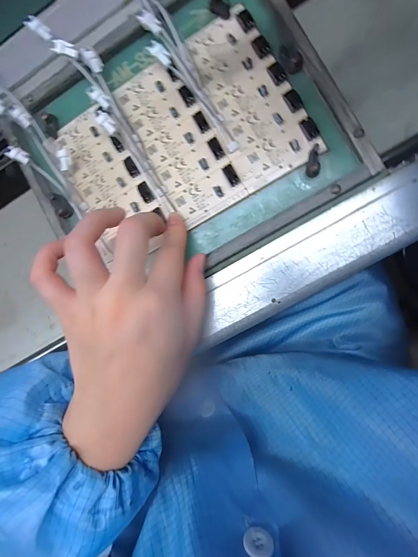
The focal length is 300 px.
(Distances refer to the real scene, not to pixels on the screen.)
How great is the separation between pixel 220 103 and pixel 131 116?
73mm

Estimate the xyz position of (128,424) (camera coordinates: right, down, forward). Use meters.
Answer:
(-0.047, 0.085, 0.180)

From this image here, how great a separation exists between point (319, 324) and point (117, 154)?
34.9 centimetres

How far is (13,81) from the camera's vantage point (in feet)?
0.81

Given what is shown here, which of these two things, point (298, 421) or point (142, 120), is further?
point (298, 421)

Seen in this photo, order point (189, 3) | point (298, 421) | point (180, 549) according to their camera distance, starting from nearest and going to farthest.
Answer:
point (180, 549) < point (189, 3) < point (298, 421)

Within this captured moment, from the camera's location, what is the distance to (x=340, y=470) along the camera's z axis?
23.7 cm

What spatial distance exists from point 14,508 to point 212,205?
0.22m

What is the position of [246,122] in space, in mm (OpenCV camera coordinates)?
(29, -119, 227)

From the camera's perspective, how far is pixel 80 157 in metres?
0.25

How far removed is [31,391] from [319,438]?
22.1 centimetres

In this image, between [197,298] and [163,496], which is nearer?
[197,298]

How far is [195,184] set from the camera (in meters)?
0.24

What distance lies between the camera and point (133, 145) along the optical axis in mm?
235

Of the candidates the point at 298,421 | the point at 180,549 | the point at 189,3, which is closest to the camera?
the point at 180,549

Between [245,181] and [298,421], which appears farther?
[298,421]

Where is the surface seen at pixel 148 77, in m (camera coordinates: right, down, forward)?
(-0.049, -0.161, 0.235)

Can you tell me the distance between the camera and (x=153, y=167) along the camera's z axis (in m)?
0.24

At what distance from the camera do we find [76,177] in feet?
0.82

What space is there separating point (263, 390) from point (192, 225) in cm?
18.6

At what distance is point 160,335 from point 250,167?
0.14 metres

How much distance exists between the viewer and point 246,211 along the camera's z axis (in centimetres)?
23.3

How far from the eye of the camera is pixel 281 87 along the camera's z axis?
0.22 m
